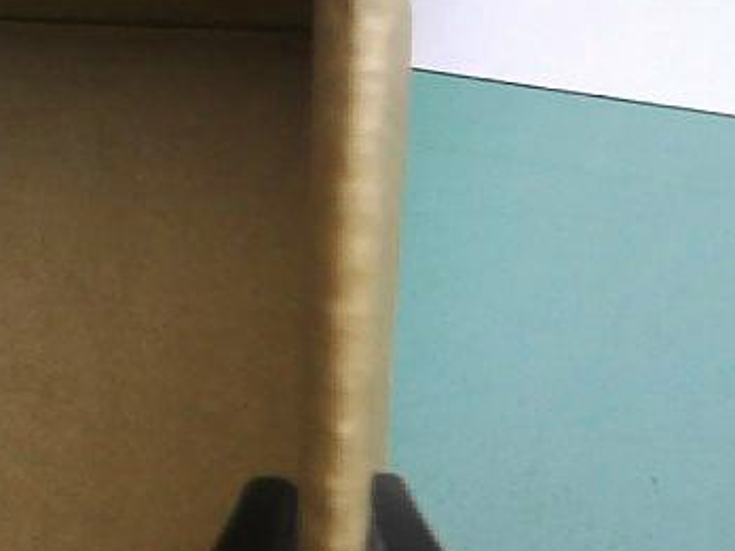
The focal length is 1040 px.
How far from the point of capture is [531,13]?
0.57 meters

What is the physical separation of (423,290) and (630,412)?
10.9 centimetres

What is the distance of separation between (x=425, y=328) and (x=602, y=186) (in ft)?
0.40

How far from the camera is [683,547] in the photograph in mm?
432

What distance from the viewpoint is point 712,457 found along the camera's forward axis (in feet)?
1.48

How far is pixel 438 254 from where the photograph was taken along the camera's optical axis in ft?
1.68

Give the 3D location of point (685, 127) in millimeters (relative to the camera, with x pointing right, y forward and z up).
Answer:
(163, 549, 76)

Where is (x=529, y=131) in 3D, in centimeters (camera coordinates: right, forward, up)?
(8.4, 55.1, 7.5)

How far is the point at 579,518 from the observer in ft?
1.44

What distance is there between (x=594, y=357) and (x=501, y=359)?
0.04 meters

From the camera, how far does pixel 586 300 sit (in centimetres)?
49.5

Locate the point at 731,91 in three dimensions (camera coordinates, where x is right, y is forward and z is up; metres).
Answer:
(0.187, 0.551, 0.095)

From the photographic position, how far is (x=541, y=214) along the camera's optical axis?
1.713ft

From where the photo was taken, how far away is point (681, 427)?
45.9 cm

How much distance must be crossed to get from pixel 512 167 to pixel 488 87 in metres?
0.06

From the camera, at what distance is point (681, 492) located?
44.4 centimetres

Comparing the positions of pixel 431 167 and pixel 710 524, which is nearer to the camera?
pixel 710 524

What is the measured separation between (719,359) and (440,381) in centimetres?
12.4

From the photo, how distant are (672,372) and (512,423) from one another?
0.08m
